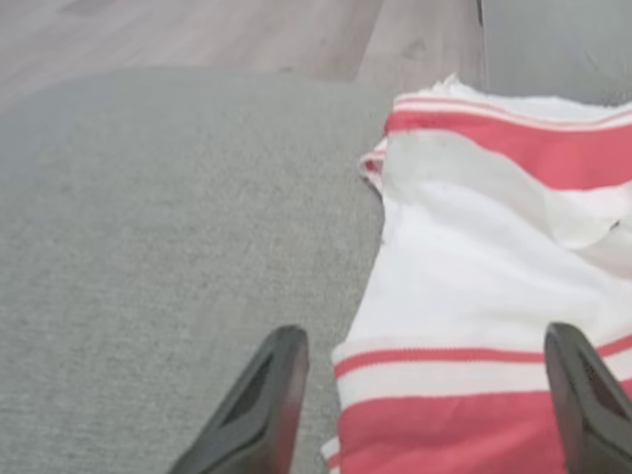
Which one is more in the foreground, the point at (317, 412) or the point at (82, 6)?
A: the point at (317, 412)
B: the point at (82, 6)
A

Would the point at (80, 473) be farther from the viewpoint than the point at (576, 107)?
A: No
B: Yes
A

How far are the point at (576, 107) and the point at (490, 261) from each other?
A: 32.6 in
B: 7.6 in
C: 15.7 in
B

